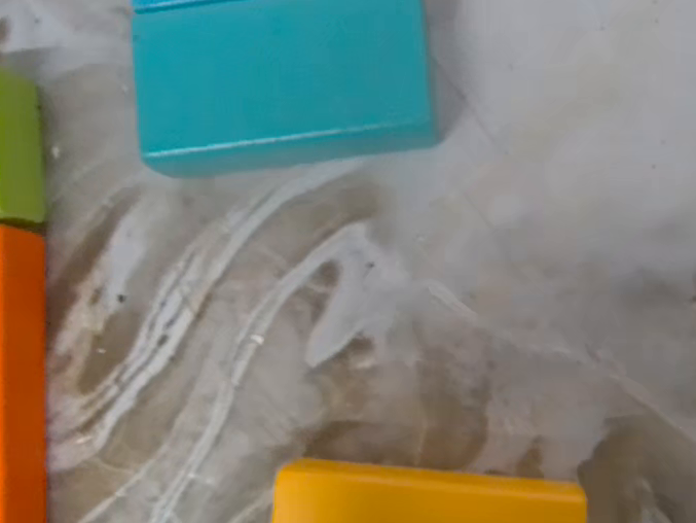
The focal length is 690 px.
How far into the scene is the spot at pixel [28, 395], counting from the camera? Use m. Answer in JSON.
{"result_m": 0.159}
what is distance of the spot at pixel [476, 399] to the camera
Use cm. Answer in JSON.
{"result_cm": 14.2}
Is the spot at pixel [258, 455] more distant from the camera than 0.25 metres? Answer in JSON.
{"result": false}
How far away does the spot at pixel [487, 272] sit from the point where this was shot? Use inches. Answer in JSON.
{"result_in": 5.7}
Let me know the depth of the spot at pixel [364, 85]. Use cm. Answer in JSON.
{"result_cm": 14.0}
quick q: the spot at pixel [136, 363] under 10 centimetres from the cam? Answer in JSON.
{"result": false}
